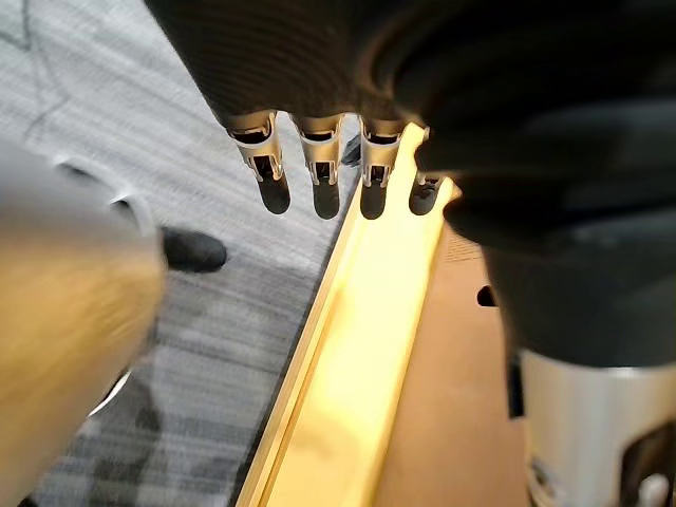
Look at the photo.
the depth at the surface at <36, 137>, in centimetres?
approx. 44.6 centimetres
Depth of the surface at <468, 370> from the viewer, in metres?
approx. 0.361 metres
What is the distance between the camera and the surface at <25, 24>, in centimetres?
approx. 44.9 centimetres
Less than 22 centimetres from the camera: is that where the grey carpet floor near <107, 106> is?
no
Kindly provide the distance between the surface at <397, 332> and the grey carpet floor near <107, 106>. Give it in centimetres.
approx. 55.4 centimetres
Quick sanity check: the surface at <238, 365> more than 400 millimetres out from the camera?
yes
